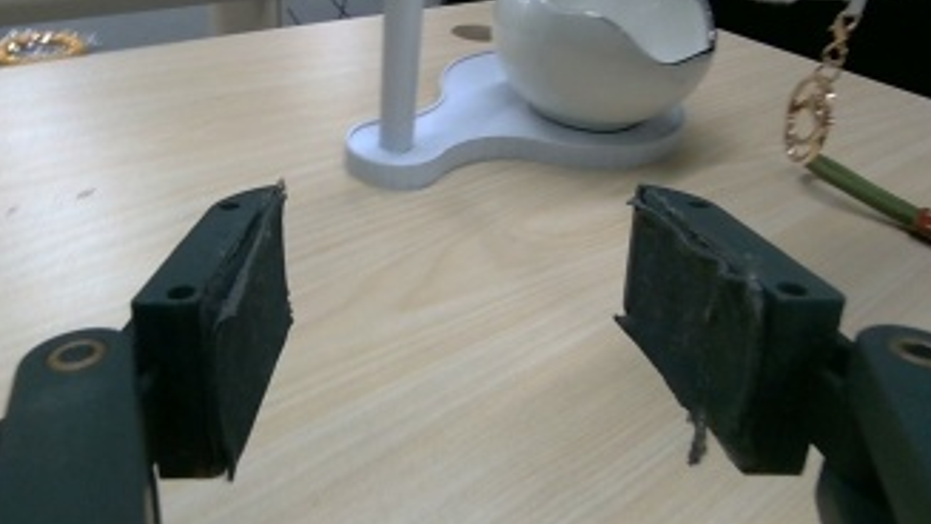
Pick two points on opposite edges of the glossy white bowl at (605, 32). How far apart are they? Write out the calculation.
Real size ≈ 12.6 cm
Edges: (497, 3), (705, 73)
Size in the image = √((705 - 497)² + (73 - 3)²) = 219 px
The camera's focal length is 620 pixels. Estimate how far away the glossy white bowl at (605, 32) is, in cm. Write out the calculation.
Distance from the camera = focal length · real size / size in the image = 620 · 12.6 / 219 = 35.7 cm
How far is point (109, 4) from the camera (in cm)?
149.9
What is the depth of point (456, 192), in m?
0.340
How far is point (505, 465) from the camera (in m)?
0.201
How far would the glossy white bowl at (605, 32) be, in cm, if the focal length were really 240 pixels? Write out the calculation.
Distance from the camera = focal length · real size / size in the image = 240 · 12.6 / 219 = 13.8 cm
